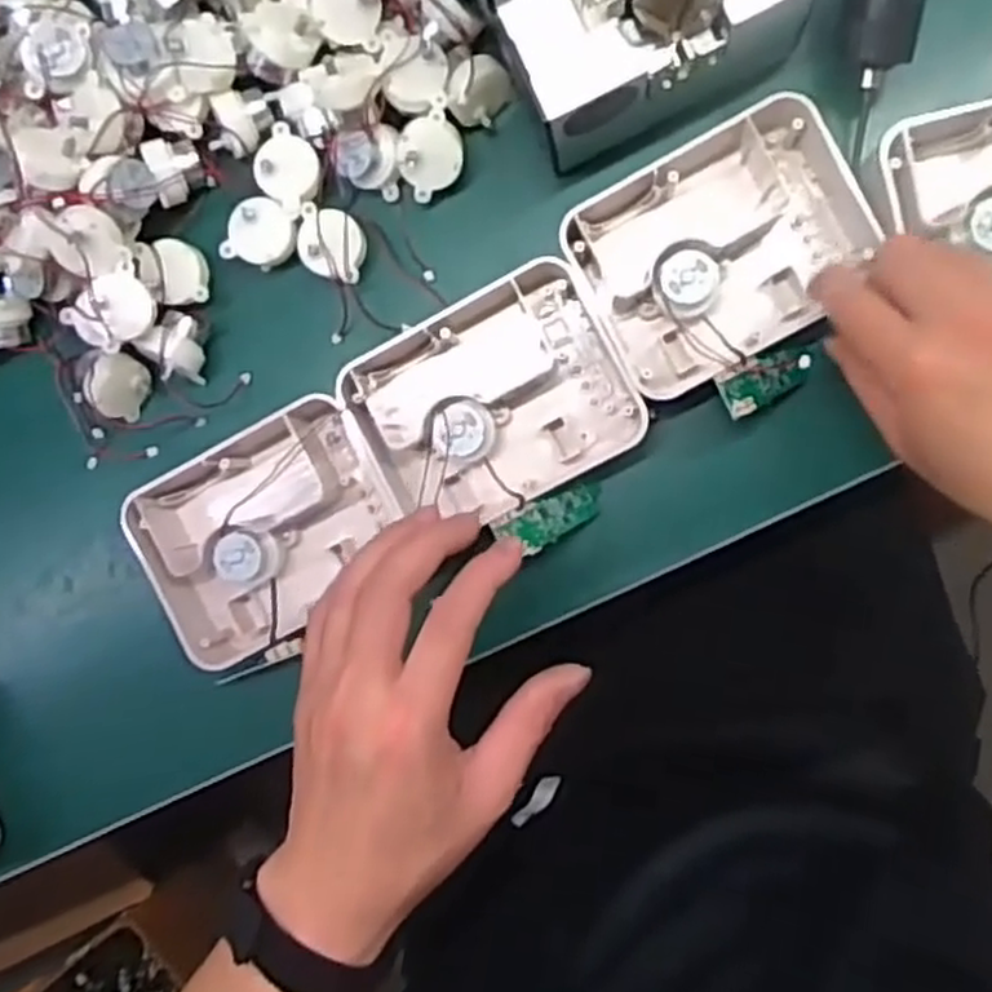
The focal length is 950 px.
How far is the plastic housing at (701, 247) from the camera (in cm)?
45.1
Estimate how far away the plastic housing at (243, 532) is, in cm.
48.6
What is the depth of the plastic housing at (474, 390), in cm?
46.5
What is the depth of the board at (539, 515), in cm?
46.1
